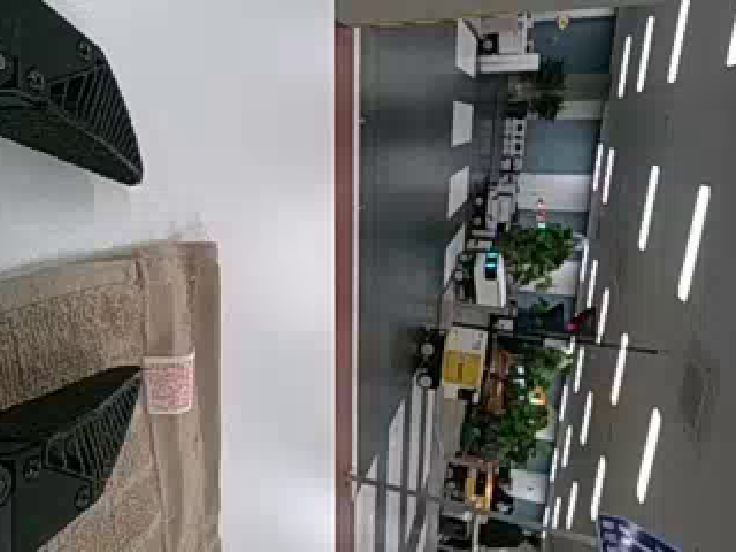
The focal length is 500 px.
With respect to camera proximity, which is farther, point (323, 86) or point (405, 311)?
point (405, 311)

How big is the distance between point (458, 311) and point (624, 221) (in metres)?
4.550

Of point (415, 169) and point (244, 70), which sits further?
point (415, 169)

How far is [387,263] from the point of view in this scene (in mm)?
3933

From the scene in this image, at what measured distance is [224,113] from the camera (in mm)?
278

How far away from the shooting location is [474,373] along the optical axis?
17.481 ft

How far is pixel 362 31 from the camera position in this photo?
9.485 feet

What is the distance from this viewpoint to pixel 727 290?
4.690 m

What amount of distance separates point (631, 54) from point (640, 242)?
4753 mm

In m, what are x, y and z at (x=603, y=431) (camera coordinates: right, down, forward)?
(4.103, 2.725, 9.078)

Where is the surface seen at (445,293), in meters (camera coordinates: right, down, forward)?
(1.036, 0.237, 6.955)

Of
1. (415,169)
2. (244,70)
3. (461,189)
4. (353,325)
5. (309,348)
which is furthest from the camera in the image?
(461,189)

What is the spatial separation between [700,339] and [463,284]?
10.114 ft

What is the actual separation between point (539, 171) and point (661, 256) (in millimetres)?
8585

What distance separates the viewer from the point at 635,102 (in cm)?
963.1

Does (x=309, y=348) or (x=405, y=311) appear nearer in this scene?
(x=309, y=348)

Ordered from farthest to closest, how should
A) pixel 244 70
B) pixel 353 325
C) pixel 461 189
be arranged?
pixel 461 189
pixel 353 325
pixel 244 70

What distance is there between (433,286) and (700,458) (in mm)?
3045

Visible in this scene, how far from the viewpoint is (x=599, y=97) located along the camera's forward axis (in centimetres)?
1370.8

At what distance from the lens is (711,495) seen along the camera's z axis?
4518mm

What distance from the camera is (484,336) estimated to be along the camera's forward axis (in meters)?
5.486

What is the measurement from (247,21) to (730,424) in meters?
5.257

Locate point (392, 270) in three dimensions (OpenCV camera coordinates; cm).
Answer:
(18.7, -4.6, 410.6)
